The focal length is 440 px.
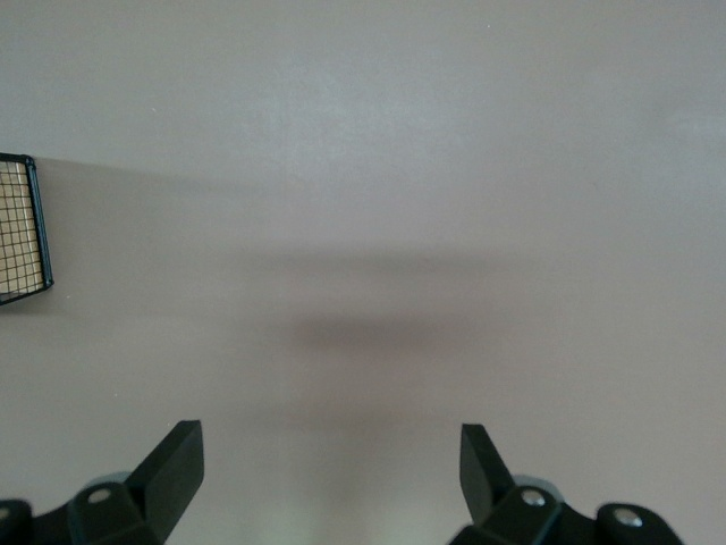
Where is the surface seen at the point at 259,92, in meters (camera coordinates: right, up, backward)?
(-0.122, 0.207, -0.498)

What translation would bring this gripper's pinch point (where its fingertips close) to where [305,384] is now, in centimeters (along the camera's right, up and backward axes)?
(-6.8, -8.4, -41.0)

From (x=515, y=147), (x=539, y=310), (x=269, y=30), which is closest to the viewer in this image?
(x=269, y=30)

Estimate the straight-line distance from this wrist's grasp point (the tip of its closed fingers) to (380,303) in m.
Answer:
0.391

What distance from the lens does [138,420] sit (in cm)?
58.0

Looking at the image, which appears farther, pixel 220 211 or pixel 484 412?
pixel 484 412

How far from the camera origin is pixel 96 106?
19.59 inches

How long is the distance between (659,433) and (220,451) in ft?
1.977

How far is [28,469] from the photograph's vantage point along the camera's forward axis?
59.1cm

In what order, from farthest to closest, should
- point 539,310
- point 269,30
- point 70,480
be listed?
1. point 70,480
2. point 539,310
3. point 269,30

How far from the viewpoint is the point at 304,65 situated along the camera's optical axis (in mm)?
493

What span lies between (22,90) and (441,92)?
18.74 inches

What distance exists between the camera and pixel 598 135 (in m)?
0.516

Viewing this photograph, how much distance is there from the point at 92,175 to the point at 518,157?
1.656ft

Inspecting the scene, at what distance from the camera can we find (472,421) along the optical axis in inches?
23.22

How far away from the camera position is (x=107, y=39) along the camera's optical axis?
1.585 ft

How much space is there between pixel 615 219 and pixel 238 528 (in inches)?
25.76

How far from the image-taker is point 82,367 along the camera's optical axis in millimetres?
563

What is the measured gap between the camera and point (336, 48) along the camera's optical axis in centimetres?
49.0

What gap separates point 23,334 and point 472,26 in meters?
0.661

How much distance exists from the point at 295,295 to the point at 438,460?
301 millimetres

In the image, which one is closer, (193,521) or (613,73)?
(613,73)

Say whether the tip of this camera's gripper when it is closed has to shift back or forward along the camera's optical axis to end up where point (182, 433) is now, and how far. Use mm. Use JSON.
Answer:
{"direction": "back", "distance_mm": 28}

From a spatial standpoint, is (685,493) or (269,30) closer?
(269,30)

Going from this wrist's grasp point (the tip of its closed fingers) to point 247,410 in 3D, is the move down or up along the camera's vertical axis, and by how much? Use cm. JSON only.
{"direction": "down", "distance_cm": 12.0}

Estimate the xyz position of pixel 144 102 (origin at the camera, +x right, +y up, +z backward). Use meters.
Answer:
(-0.253, 0.196, -0.498)

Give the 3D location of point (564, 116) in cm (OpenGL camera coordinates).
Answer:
(23.2, 18.5, -51.0)
